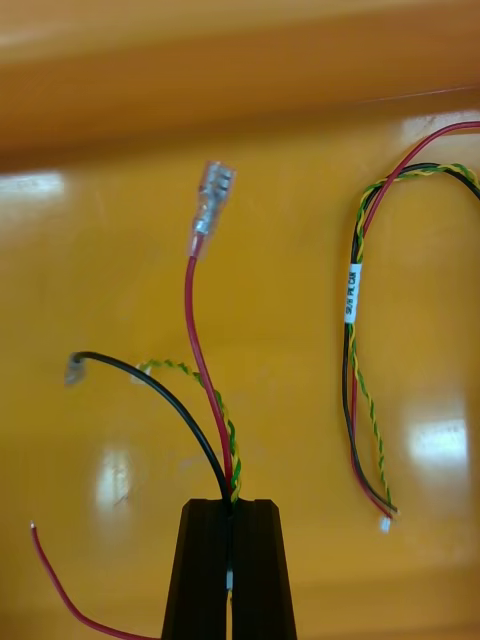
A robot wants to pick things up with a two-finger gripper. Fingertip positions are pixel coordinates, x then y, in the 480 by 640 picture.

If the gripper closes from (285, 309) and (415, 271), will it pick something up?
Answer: Yes

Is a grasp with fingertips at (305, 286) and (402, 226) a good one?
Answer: No

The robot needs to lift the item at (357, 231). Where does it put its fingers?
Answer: [[316, 272], [385, 279]]

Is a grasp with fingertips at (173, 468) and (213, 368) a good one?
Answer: No

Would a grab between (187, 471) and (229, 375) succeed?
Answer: No

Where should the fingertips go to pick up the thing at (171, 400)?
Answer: [[166, 411], [241, 449]]

